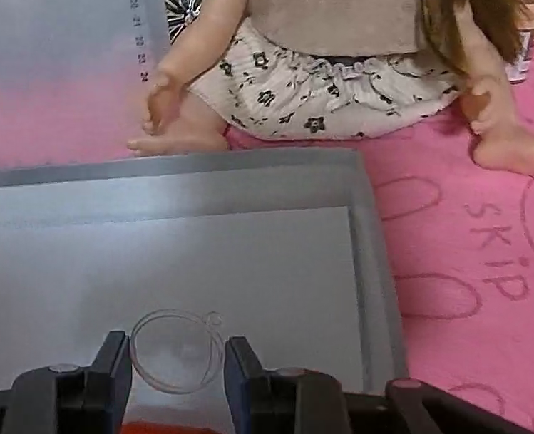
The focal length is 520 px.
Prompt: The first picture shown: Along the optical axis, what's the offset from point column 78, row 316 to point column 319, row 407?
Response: roughly -11.8 cm

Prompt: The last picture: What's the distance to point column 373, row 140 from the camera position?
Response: roughly 27.4 cm

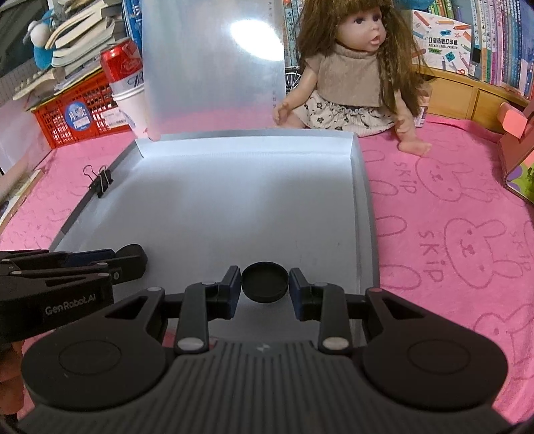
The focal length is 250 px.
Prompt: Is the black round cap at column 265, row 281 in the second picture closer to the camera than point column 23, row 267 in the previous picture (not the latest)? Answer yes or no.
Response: yes

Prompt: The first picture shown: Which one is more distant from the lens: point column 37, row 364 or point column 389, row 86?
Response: point column 389, row 86

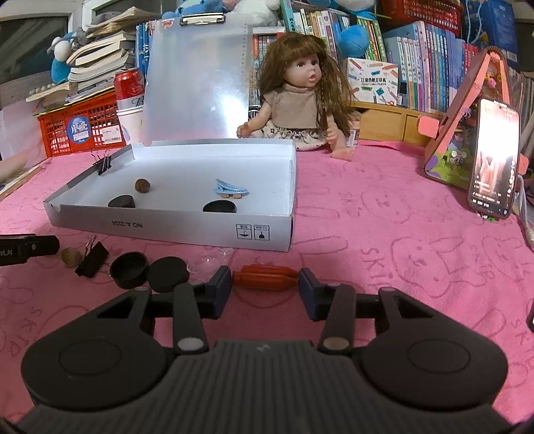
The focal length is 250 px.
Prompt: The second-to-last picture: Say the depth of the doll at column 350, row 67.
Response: roughly 26.5 cm

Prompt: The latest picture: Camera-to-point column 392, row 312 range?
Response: roughly 6.7 cm

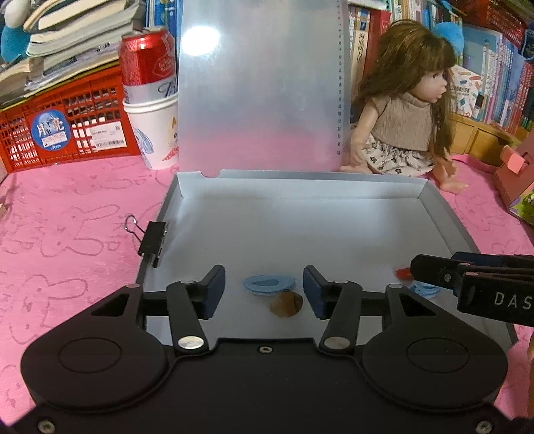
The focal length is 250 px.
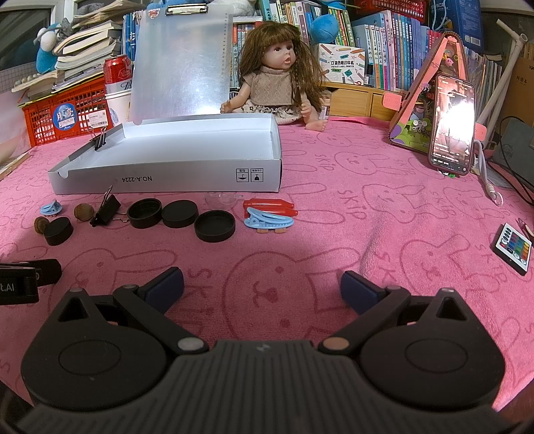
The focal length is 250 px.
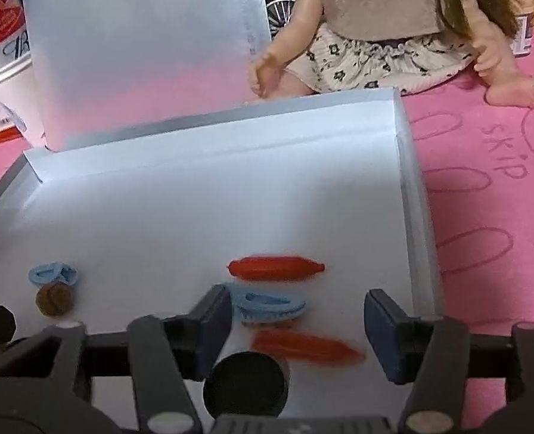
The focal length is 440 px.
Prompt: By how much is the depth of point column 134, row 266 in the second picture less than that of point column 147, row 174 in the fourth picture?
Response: 12.2 cm

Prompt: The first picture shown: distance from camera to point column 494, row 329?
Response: roughly 19.3 cm

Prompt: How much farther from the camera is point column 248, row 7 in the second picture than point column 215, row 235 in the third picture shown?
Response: 7.0 cm

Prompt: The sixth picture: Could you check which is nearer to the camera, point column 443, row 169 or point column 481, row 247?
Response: point column 481, row 247

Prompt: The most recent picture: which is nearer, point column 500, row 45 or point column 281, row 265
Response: point column 281, row 265

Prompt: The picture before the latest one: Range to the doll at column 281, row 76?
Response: roughly 44.7 cm

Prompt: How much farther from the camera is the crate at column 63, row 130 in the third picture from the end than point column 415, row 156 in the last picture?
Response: 9.6 cm

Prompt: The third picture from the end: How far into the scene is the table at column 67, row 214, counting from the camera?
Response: roughly 23.9 cm

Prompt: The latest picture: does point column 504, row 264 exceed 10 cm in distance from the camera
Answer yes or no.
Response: yes

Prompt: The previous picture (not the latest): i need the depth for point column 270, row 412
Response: roughly 3.5 cm

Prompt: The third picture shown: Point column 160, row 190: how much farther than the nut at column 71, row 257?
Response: roughly 12.6 cm

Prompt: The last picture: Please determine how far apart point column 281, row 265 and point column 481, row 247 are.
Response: roughly 9.6 cm

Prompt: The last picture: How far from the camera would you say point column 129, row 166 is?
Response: roughly 31.6 cm

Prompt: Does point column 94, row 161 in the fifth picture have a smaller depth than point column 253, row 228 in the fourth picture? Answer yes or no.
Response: no

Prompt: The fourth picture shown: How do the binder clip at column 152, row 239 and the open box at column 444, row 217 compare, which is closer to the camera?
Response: the binder clip

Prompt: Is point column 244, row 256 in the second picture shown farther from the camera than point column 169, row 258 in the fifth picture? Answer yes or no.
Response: yes

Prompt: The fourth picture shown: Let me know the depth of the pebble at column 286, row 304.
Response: roughly 16.7 cm

